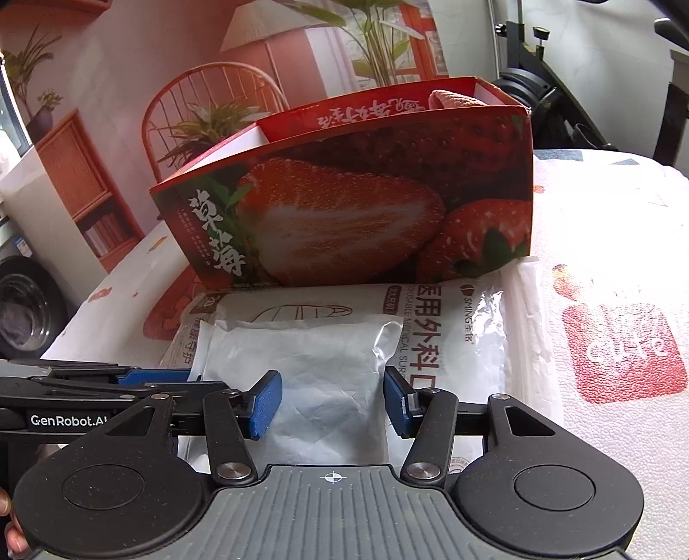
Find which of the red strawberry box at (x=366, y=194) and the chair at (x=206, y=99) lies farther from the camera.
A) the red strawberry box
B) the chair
B
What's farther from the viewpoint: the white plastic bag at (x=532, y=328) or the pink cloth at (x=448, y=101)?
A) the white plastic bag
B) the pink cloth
B
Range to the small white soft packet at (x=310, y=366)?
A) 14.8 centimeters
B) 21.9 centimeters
A
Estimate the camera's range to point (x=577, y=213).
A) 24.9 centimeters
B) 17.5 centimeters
A
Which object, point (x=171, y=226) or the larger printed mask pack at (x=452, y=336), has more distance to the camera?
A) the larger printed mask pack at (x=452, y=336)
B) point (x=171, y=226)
B
